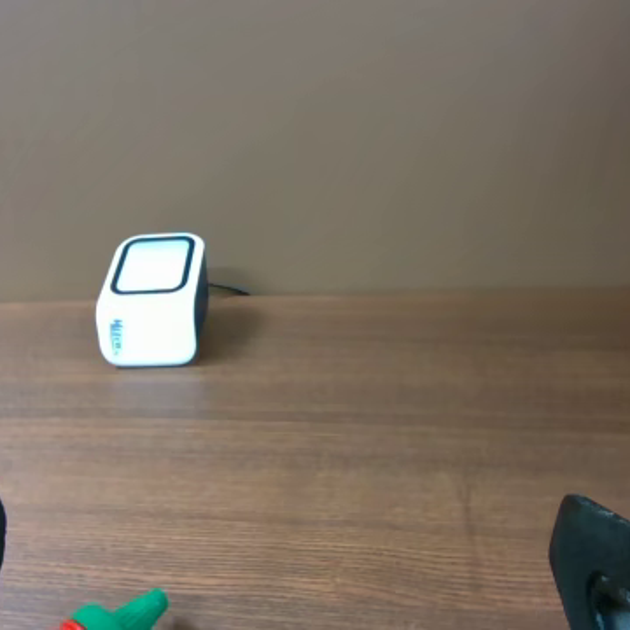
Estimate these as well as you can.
How far away is the white barcode scanner from the hand's fingertips, in meters? Return JSON. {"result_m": 0.421}
